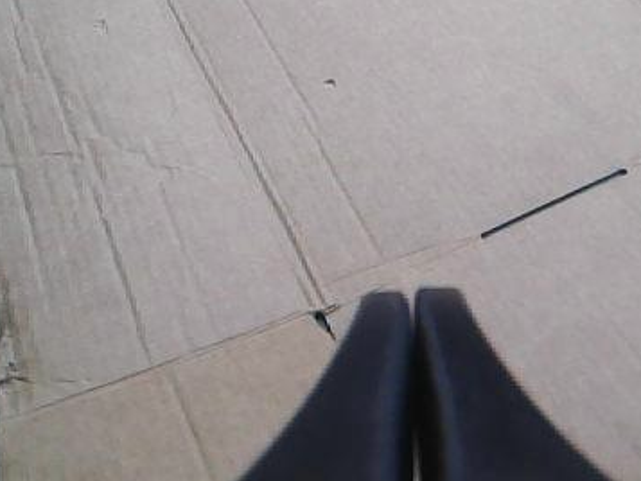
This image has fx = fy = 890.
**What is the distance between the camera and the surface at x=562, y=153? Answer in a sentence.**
The distance between the lens and the surface at x=562, y=153 is 0.288 m.

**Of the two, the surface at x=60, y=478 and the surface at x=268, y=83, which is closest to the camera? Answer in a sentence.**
Between the surface at x=60, y=478 and the surface at x=268, y=83, the one that comes first in depth is the surface at x=60, y=478.

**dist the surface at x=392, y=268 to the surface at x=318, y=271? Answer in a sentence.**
The 3D distance between the surface at x=392, y=268 and the surface at x=318, y=271 comes to 0.022 m.

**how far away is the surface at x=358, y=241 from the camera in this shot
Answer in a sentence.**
The photo places the surface at x=358, y=241 at a depth of 0.280 m.

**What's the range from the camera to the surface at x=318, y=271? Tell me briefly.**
The surface at x=318, y=271 is at a depth of 0.276 m.

